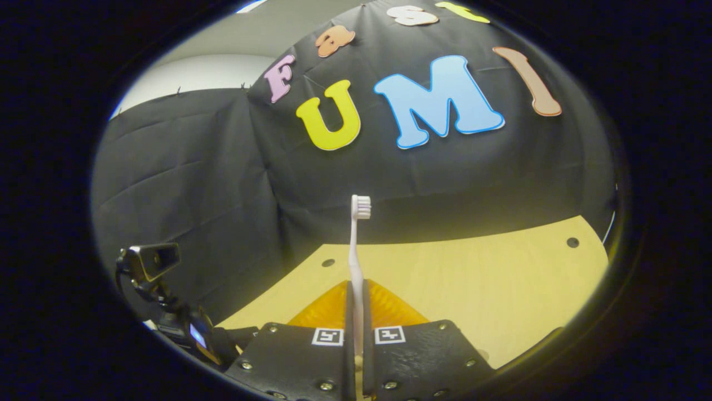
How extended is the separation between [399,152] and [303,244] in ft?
2.728

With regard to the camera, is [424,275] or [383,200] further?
[383,200]

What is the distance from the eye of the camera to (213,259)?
0.713 m

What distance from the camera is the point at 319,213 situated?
36.13 inches

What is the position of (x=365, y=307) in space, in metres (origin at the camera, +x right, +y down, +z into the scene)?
(0.005, 0.071, 0.093)

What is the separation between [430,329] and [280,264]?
43.65 inches

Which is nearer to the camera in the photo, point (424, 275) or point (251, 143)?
point (424, 275)

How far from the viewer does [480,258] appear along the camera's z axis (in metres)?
0.406

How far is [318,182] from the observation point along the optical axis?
2.795ft

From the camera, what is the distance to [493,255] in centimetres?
38.8

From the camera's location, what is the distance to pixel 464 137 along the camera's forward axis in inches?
17.06

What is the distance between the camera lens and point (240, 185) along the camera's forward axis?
0.869 metres

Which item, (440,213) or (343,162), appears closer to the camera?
(440,213)

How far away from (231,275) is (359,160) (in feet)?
3.227

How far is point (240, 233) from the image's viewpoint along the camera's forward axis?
0.831m

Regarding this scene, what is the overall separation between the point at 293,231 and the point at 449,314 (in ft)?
3.230

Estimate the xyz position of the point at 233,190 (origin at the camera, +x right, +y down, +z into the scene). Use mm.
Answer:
(-691, -96, 831)

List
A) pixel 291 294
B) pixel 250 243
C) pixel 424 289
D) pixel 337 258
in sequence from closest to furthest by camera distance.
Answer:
pixel 424 289
pixel 291 294
pixel 337 258
pixel 250 243

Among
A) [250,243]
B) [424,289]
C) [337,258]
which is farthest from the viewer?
[250,243]

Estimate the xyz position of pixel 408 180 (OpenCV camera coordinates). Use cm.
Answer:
(18.2, -9.8, 61.0)

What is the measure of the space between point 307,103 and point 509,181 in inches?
34.97

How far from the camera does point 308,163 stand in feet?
2.769

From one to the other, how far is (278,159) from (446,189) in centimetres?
88.2
